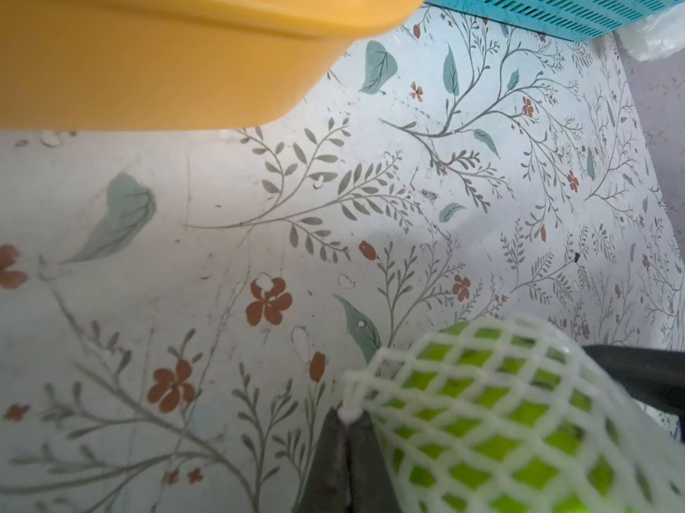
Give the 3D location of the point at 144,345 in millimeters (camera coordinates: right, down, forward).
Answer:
(-55, 23, 87)

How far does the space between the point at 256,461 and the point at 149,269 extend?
0.210ft

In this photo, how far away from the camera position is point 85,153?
85mm

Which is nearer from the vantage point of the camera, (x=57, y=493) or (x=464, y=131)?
(x=57, y=493)

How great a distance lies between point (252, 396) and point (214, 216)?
0.182 feet

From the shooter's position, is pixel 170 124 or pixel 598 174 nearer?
pixel 170 124

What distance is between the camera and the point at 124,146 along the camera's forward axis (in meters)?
0.090

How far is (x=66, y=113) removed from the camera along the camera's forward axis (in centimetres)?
7.3

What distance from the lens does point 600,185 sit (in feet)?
0.880

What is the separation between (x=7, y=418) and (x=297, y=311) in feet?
0.241

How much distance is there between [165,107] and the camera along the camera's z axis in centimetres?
8.0

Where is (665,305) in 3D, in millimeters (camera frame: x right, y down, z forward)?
(348, 49, 316)

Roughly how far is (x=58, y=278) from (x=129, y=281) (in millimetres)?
15

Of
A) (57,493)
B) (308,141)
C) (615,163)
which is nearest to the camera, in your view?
(57,493)

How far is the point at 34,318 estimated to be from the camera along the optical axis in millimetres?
77

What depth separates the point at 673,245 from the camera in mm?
359

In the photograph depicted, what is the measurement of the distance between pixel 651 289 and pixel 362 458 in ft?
1.270

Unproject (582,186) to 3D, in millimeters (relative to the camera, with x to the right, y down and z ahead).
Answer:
(201, -55, 248)

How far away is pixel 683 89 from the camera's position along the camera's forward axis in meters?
0.373

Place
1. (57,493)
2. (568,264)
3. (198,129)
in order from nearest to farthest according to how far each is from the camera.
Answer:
(57,493) < (198,129) < (568,264)

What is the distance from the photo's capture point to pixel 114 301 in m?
0.085

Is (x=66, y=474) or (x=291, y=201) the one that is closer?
(x=66, y=474)

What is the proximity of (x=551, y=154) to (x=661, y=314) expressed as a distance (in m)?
0.229
